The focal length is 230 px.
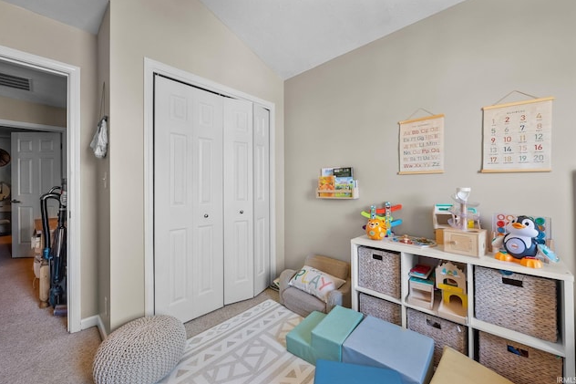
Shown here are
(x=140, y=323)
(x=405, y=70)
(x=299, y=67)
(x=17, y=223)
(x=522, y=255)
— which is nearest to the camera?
(x=522, y=255)

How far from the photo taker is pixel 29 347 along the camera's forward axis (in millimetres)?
1694

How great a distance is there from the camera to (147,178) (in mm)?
1757

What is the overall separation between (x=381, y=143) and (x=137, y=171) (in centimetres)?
196

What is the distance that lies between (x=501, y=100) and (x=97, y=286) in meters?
3.37

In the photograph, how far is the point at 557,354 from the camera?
1.08m

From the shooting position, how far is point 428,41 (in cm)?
173

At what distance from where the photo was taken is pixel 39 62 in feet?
5.70

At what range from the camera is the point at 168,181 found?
6.16 ft

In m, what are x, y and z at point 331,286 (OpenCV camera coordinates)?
(0.37, 0.81, 1.98)

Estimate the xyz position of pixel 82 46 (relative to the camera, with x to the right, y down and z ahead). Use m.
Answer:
(-1.72, -1.21, 1.93)

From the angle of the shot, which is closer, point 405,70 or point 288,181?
point 405,70

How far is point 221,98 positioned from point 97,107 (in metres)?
1.00

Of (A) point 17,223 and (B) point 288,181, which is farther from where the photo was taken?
(A) point 17,223

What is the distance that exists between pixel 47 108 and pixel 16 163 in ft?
4.38

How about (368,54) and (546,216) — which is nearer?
(546,216)

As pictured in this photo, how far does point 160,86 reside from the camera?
1836mm

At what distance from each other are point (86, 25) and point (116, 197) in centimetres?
147

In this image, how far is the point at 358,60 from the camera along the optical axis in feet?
6.91

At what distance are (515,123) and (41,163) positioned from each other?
5.86 meters

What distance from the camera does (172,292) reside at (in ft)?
6.26

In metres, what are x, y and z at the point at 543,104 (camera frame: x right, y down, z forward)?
(1.48, -0.51, 1.35)

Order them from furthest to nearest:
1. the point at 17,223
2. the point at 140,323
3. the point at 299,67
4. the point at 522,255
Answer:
the point at 17,223
the point at 299,67
the point at 140,323
the point at 522,255
